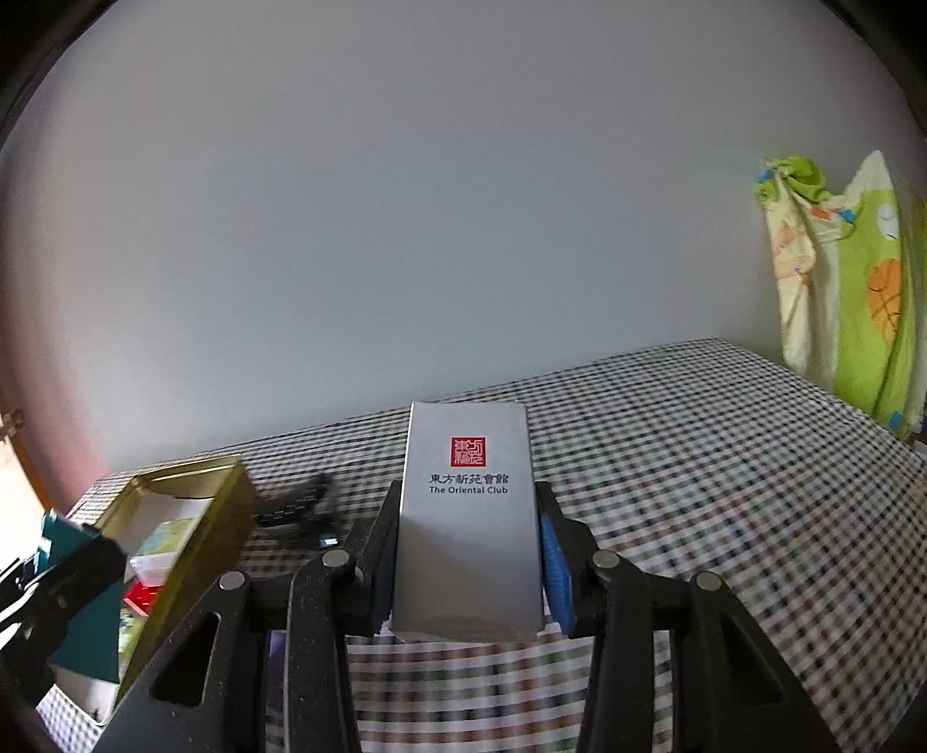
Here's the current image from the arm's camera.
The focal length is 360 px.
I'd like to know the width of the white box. 1.5 in
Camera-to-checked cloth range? 9.6 in
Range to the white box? 3.6 in
